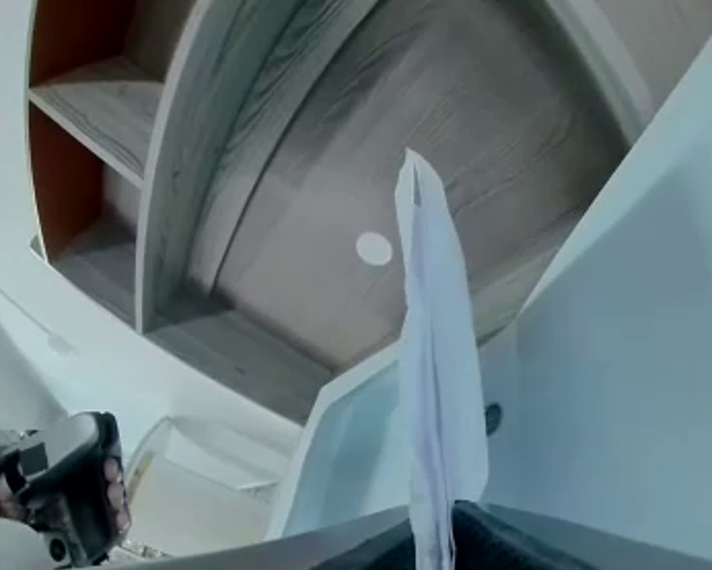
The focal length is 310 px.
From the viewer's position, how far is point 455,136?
0.967 feet

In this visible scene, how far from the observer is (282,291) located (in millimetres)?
527

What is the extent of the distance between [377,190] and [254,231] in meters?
0.196

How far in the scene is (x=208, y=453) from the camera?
153.0cm

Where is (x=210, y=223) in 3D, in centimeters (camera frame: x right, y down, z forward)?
(-20.9, -9.1, 46.3)

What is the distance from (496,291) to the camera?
318mm

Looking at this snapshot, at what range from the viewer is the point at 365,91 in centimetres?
30.0

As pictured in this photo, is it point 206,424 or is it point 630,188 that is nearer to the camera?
point 630,188

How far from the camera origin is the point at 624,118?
15.8cm

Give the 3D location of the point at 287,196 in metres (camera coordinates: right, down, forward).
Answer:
(-0.088, -0.111, 0.409)

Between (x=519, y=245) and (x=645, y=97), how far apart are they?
0.753ft

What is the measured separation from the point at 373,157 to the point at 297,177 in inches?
3.90

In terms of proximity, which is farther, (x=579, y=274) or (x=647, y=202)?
(x=579, y=274)

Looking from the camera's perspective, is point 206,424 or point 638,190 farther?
point 206,424

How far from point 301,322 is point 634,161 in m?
0.520

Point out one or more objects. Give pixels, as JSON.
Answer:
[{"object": "folder", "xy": [441, 369]}]

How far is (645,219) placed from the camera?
10.8cm

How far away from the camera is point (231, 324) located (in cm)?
58.8
